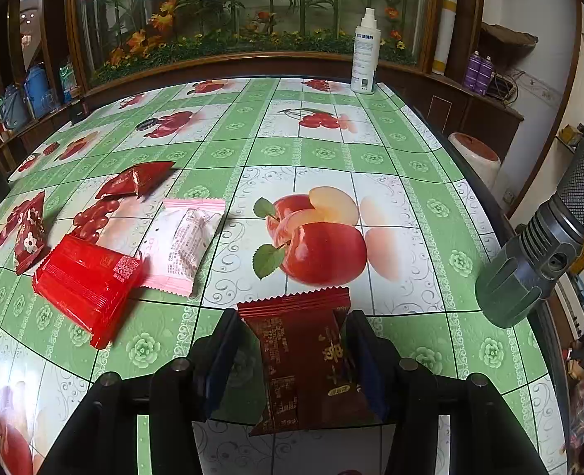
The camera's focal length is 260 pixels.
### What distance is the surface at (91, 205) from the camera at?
18.7 centimeters

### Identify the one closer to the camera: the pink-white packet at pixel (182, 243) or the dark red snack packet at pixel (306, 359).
The dark red snack packet

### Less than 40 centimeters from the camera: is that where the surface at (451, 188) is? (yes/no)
Yes

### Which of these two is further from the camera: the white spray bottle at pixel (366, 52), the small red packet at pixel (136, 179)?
The white spray bottle

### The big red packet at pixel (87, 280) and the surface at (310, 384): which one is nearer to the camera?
The surface at (310, 384)

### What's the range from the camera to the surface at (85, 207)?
18.6 centimeters

